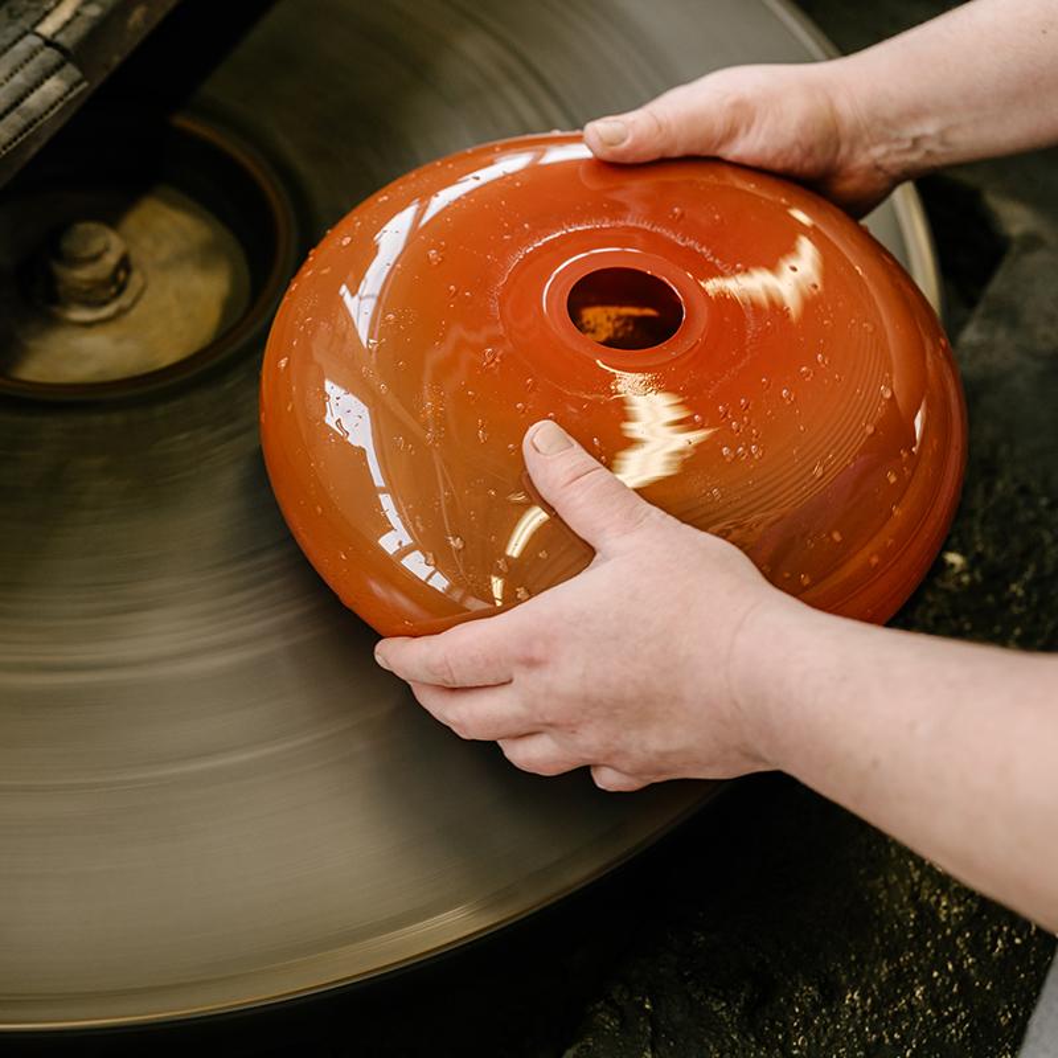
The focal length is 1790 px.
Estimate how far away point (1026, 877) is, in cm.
53.8
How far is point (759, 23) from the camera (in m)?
0.92
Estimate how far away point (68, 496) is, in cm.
74.9
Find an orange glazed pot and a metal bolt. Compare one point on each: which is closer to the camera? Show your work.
Orange glazed pot: pixel (626, 363), depth ≈ 64.3 cm
Metal bolt: pixel (90, 274), depth ≈ 88.1 cm
Compare the depths: 64.3 < 88.1
Answer: orange glazed pot
